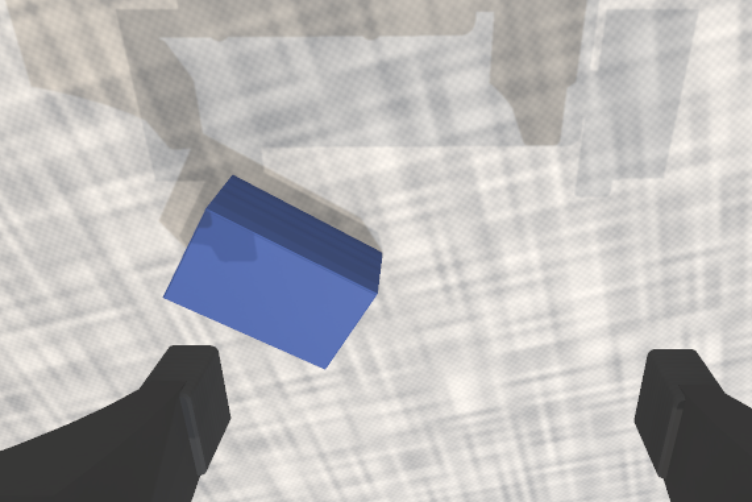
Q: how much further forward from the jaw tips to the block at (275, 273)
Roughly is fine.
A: 0.04m.
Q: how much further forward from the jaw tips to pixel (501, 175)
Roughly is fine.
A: 0.07m.
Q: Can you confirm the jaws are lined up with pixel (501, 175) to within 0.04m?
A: Yes.
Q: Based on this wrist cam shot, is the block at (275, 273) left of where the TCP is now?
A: Yes.
